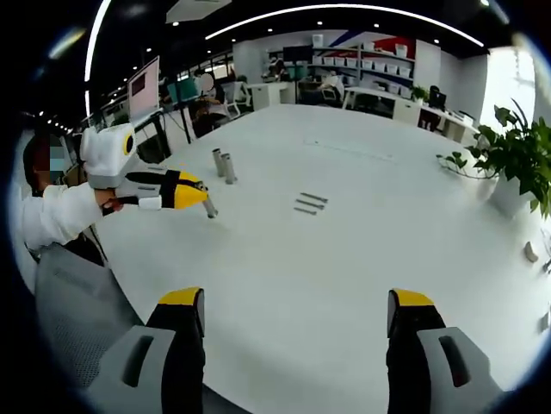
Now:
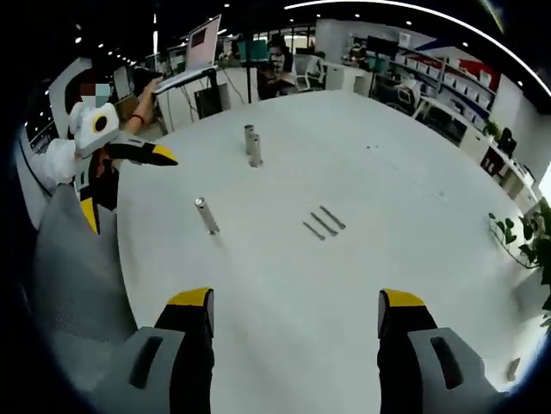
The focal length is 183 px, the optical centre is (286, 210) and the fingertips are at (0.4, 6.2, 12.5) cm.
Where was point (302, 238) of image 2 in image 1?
[296, 218]
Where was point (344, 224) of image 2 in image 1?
[326, 199]
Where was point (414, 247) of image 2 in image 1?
[386, 199]
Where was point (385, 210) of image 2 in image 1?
[351, 181]
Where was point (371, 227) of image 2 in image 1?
[346, 195]
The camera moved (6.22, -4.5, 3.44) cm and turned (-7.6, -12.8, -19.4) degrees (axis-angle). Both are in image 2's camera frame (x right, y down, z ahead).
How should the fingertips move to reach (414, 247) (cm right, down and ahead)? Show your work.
In image 1: (386, 199)
Lens distortion: too large to triangulate
Depth by eye ~ 23.4 cm
Right of the camera ~ 20.3 cm
Down from the camera ~ 5.9 cm
From the fingertips = (right, down, depth) - fingertips = (20.3, 5.9, 23.4) - (0.4, 6.2, 12.5) = (19.9, -0.3, 10.9) cm
Would the fingertips close on that exact spot? no
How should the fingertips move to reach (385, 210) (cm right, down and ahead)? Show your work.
In image 1: (351, 181)
Lens distortion: too large to triangulate
Depth by eye ~ 28.2 cm
Right of the camera ~ 17.0 cm
Down from the camera ~ 0.0 cm
From the fingertips = (right, down, depth) - fingertips = (17.0, 0.0, 28.2) - (0.4, 6.2, 12.5) = (16.6, -6.2, 15.7) cm
Would the fingertips close on that exact spot? no
